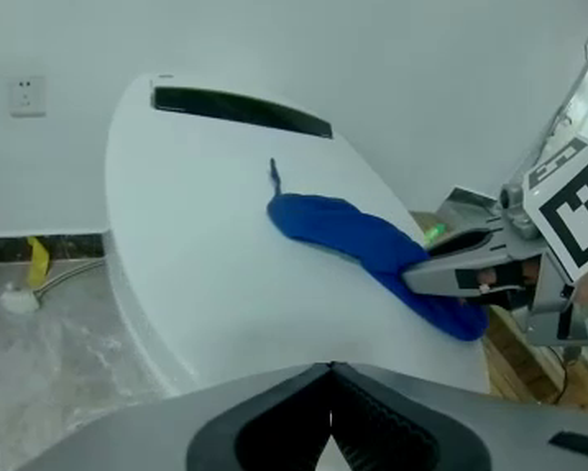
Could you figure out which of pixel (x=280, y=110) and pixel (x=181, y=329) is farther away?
pixel (x=280, y=110)
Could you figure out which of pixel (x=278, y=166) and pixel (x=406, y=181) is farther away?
pixel (x=406, y=181)
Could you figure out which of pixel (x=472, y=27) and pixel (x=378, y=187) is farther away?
pixel (x=472, y=27)
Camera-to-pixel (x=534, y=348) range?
24.8 inches
